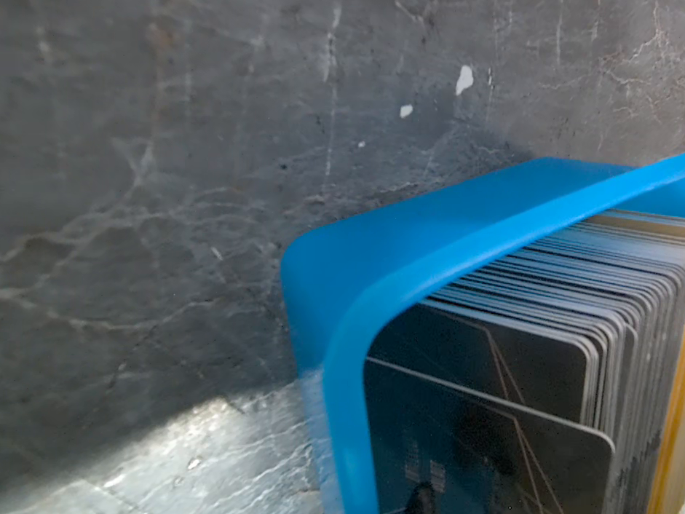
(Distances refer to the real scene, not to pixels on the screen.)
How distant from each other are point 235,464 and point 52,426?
0.034 meters

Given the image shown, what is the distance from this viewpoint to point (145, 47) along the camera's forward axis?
7.8 centimetres

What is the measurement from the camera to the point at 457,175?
0.369ft

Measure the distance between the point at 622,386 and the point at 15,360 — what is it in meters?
0.097

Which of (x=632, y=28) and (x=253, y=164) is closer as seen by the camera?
(x=253, y=164)

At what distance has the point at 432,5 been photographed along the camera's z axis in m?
0.095

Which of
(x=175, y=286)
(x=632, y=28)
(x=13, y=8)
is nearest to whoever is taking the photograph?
(x=13, y=8)

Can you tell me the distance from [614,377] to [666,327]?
0.70 inches

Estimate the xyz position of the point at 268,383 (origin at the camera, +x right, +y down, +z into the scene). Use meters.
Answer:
(-0.014, 0.024, 0.108)

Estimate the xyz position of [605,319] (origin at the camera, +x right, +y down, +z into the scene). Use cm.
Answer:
(4.5, 1.0, 7.6)

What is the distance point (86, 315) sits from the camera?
0.088 meters

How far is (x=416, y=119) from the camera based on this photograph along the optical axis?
0.102 meters

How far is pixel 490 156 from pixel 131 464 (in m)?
0.094

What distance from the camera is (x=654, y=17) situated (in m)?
0.127

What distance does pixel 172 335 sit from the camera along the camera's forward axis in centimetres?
9.6

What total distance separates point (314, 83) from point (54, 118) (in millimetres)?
38

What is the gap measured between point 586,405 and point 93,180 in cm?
8.2

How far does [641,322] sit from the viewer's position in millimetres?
78

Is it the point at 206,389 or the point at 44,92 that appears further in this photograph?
the point at 206,389

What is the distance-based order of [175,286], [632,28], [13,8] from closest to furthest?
[13,8] < [175,286] < [632,28]

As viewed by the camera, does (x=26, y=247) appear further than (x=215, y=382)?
No

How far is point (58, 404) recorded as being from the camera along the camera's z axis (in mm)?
92

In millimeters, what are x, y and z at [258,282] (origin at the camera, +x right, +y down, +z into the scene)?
(-14, 4, 99)
